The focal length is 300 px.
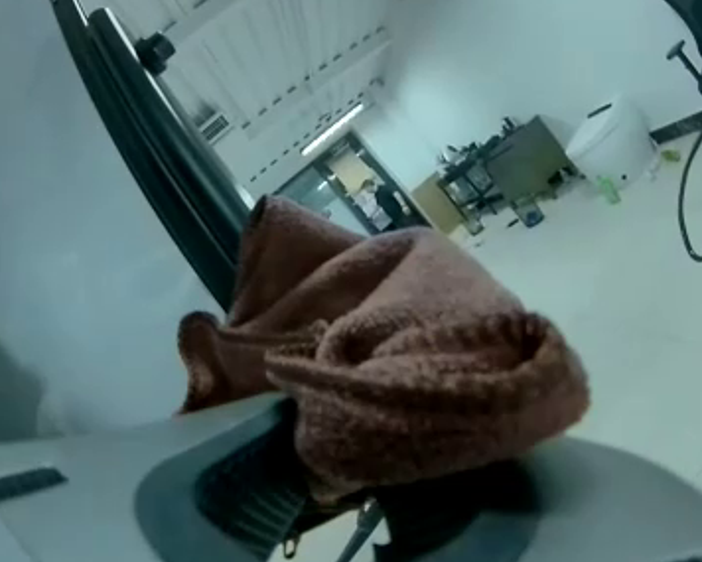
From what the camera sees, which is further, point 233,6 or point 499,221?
point 499,221

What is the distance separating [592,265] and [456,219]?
3326 millimetres

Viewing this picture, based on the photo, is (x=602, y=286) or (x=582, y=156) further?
(x=582, y=156)

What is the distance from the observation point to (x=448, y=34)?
240.5cm

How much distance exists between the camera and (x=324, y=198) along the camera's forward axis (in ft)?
14.989

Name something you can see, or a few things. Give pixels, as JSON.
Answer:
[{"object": "cloth", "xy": [405, 346]}]

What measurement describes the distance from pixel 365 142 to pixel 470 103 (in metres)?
1.823

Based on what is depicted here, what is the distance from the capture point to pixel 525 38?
1796mm

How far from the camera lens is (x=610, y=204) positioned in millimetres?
1605

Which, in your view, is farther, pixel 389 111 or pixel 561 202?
pixel 389 111

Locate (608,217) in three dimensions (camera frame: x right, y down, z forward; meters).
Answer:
(1.639, -0.342, 1.533)

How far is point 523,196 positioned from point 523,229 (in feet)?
1.747

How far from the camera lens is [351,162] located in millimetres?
4485

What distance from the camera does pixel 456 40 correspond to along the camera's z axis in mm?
2397

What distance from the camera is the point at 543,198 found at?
2649 mm

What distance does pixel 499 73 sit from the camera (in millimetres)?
2332

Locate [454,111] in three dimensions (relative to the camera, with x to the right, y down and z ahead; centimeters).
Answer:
(137.4, -216.1, 336.2)

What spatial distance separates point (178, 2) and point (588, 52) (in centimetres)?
294.2
